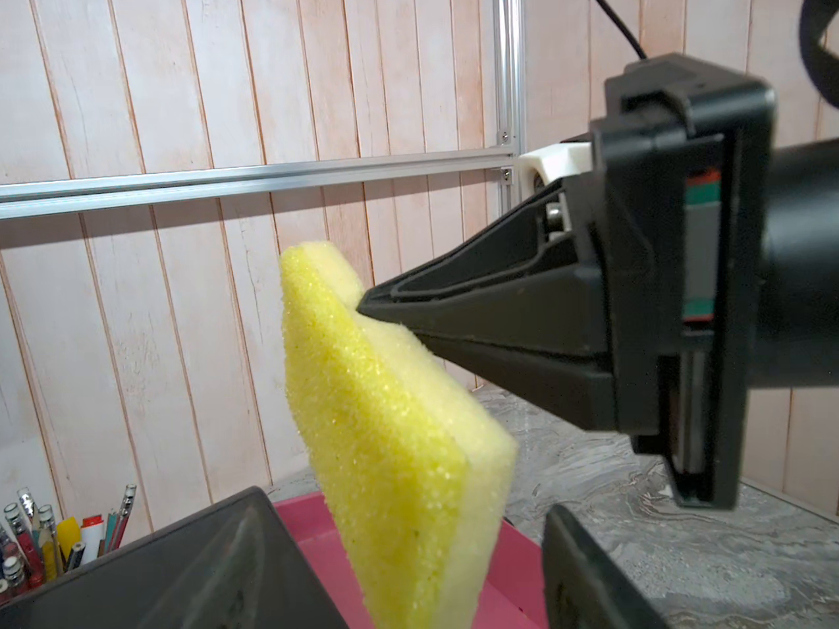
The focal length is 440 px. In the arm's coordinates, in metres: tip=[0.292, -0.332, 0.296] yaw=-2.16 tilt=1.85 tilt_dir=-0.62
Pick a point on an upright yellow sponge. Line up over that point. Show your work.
Upright yellow sponge: at (395, 452)
Spot straight below the gripper: (400, 525)
Gap right in the picture ~ 0.000 m
Gap up in the picture ~ 0.009 m
Picture right, in the arm's axes = (cos(yaw), sin(yaw)) = (cos(-2.16), sin(-2.16)) = (-0.556, -0.831)
Picture up, in the arm's axes = (-sin(yaw), cos(yaw)) = (0.831, -0.556)
Move = gap right * picture right + gap up * picture up = 0.000 * (-0.556, -0.831) + 0.009 * (0.831, -0.556) = (0.007, -0.005) m
New position = tip + move = (0.292, -0.332) + (0.007, -0.005) = (0.299, -0.337) m
Distance to move = sqrt(0.007**2 + (-0.005)**2) = 0.009 m
Already lined up (within 0.02 m)? 0.009 < 0.02, so yes
